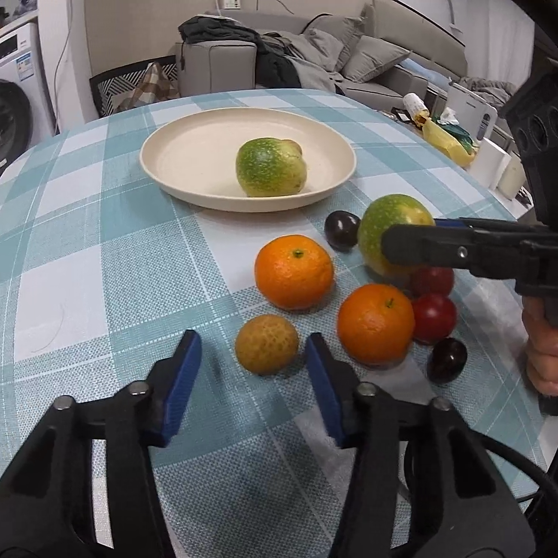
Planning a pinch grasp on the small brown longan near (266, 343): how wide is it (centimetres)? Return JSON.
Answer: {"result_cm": 3.4}
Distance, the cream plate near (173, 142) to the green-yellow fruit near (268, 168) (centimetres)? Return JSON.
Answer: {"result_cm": 17.3}
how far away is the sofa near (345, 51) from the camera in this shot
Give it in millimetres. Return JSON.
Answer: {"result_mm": 1195}
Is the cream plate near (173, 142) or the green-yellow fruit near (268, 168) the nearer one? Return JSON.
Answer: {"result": "green-yellow fruit"}
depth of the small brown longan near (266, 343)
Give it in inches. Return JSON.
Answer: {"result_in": 5.0}
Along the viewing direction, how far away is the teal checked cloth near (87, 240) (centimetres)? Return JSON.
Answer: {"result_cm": 20.8}
